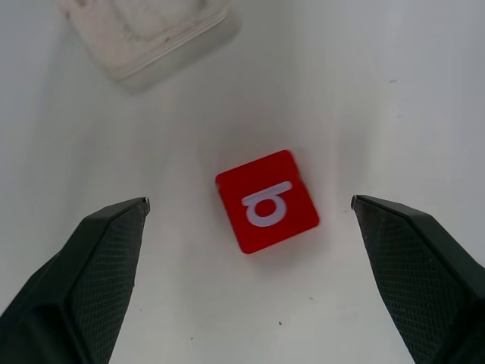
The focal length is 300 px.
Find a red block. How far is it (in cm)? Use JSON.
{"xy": [268, 205], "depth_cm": 11.2}
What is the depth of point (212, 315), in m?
0.118
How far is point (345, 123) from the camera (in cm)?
12.9
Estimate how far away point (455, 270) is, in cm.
6.0
